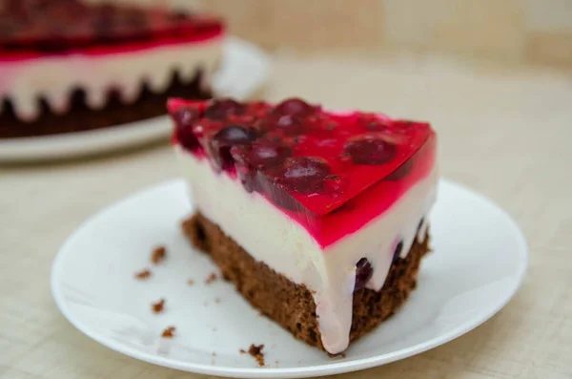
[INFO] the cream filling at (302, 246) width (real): 73mm
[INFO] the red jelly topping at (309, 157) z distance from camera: 332mm
